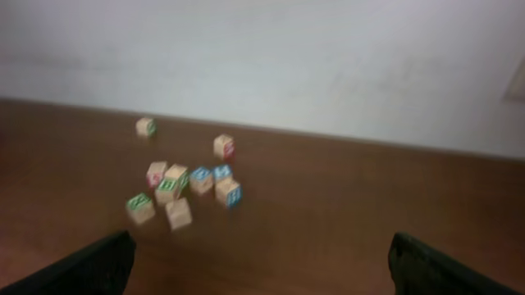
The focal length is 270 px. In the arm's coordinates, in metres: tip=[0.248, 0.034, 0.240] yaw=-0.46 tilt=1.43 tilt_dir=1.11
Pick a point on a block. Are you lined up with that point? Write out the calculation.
Block: at (139, 205)
Going straight down, the gripper lands: below the picture
Offset right in the picture: about -0.187 m
Offset up in the picture: about 0.235 m
Picture right, in the arm's axes = (cos(yaw), sin(yaw)) = (cos(-0.46), sin(-0.46)) = (0.896, -0.444)
Picture up, in the arm's axes = (-sin(yaw), cos(yaw)) = (0.444, 0.896)
Move = offset right * picture right + offset up * picture up = -0.187 * (0.896, -0.444) + 0.235 * (0.444, 0.896) = (-0.063, 0.294) m
Target = tip + move = (0.248, 0.034) + (-0.063, 0.294) = (0.185, 0.328) m
Distance to move = sqrt((-0.063)^2 + 0.294^2) = 0.301 m
Lined up (within 0.02 m)? 0.301 >= 0.02, so no
